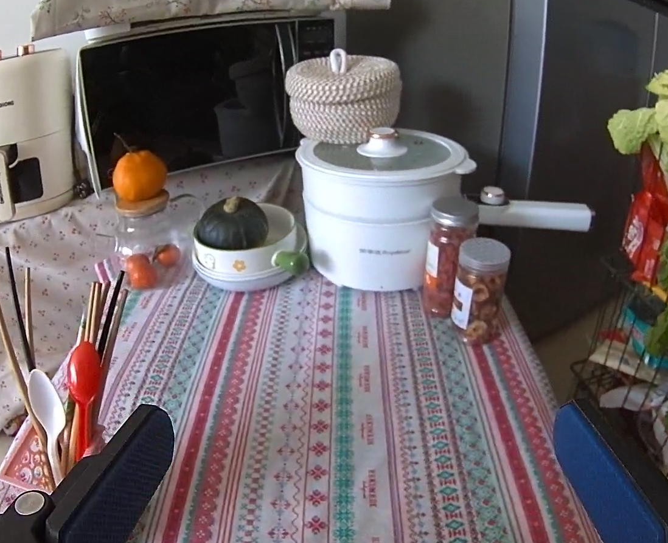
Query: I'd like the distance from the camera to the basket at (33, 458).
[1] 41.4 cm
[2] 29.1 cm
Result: 2
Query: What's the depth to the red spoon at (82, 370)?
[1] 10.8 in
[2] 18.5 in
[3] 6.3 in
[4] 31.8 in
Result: 1
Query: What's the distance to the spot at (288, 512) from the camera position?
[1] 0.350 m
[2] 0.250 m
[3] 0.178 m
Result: 1
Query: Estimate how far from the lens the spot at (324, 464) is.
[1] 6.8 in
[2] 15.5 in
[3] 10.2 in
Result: 2
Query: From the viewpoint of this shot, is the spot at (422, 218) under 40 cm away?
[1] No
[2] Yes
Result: 1
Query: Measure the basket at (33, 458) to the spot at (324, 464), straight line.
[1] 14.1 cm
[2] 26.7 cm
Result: 2
